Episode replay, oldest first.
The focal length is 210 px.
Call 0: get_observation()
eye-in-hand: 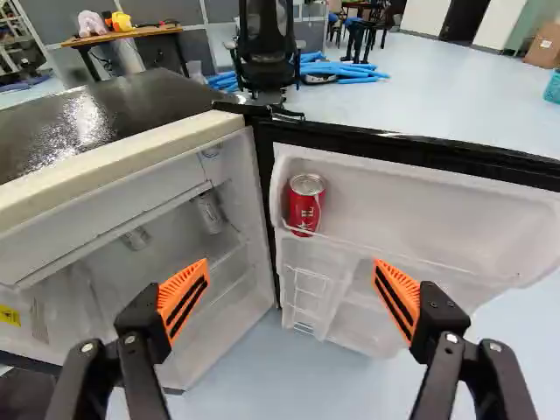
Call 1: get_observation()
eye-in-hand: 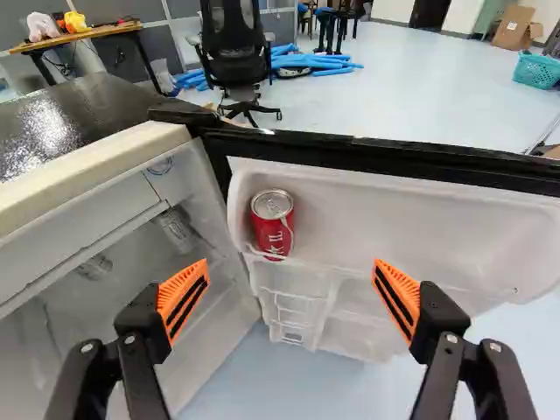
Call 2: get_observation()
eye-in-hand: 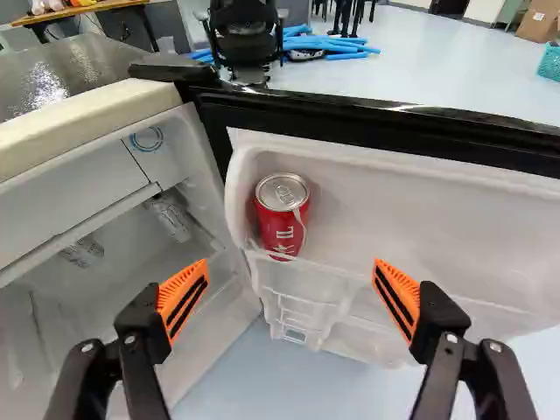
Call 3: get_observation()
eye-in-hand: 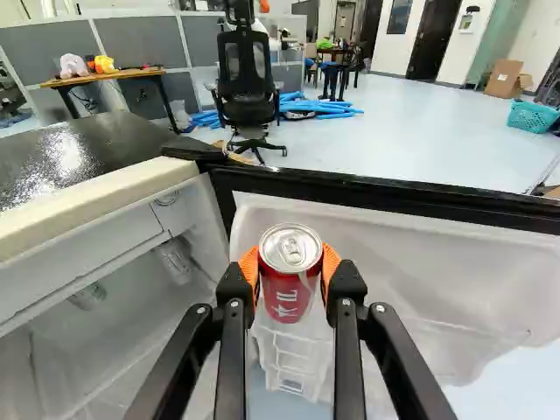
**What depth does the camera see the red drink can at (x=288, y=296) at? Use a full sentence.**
The red drink can at (x=288, y=296) lies at roughly 184 millimetres from the camera.

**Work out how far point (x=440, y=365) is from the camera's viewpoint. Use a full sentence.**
As far as I can tell, point (x=440, y=365) is 330 millimetres from the camera.

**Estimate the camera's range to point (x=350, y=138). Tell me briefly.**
The distance between the lens and point (x=350, y=138) is 2498 millimetres.

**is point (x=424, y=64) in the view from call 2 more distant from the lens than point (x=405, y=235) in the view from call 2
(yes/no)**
Yes.

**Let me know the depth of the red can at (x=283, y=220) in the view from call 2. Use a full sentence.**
The z-distance from the camera to the red can at (x=283, y=220) in the view from call 2 is 202 millimetres.

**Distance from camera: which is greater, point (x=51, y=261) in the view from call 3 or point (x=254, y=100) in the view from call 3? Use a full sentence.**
Ranking point (x=51, y=261) in the view from call 3 and point (x=254, y=100) in the view from call 3 by depth, the farther comes out as point (x=254, y=100) in the view from call 3.

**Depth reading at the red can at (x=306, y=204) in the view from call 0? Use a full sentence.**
The red can at (x=306, y=204) in the view from call 0 has a depth from the camera of 310 millimetres.

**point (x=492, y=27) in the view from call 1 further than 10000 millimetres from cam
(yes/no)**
No.

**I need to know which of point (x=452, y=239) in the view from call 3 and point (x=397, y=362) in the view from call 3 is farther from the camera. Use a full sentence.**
Between point (x=452, y=239) in the view from call 3 and point (x=397, y=362) in the view from call 3, the more distant from the lens is point (x=452, y=239) in the view from call 3.

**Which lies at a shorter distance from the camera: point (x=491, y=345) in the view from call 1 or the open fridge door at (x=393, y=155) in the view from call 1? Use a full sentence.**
Between point (x=491, y=345) in the view from call 1 and the open fridge door at (x=393, y=155) in the view from call 1, the one that comes first in depth is point (x=491, y=345) in the view from call 1.

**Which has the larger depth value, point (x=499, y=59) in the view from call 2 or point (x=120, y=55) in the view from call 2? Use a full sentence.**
Given point (x=499, y=59) in the view from call 2 and point (x=120, y=55) in the view from call 2, the farther one from the lens is point (x=499, y=59) in the view from call 2.

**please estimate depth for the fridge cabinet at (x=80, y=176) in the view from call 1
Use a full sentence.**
From the lens, the fridge cabinet at (x=80, y=176) in the view from call 1 is about 199 millimetres away.

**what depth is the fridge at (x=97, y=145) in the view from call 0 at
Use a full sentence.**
Seen from the camera, the fridge at (x=97, y=145) in the view from call 0 lies at a depth of 255 millimetres.

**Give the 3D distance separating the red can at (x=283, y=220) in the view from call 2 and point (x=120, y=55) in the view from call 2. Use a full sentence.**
The vector from the red can at (x=283, y=220) in the view from call 2 to point (x=120, y=55) in the view from call 2 has a length of 308 millimetres.

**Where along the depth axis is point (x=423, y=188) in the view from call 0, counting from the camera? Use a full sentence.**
The photo places point (x=423, y=188) in the view from call 0 at a depth of 293 millimetres.

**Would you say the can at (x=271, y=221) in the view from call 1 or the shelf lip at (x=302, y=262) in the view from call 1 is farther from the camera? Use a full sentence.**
Looking at the can at (x=271, y=221) in the view from call 1 and the shelf lip at (x=302, y=262) in the view from call 1, the one further back is the shelf lip.

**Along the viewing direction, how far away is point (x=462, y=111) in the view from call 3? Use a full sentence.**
Point (x=462, y=111) in the view from call 3 appears at a camera distance of 3422 millimetres.

